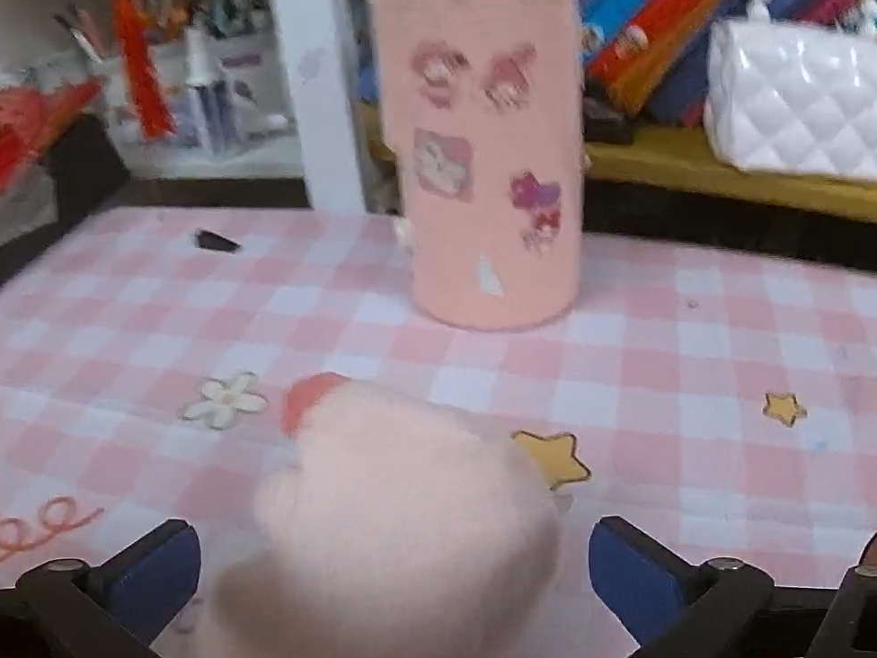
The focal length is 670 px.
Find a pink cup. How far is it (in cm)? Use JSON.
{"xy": [489, 141], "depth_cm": 25.4}
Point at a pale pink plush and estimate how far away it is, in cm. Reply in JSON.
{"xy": [394, 546], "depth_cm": 14.4}
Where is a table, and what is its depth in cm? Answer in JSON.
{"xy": [709, 357], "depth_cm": 28.1}
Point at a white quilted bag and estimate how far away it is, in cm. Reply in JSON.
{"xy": [808, 105], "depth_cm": 30.1}
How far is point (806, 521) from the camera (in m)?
0.21
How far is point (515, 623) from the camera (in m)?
0.14
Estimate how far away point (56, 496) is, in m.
0.26
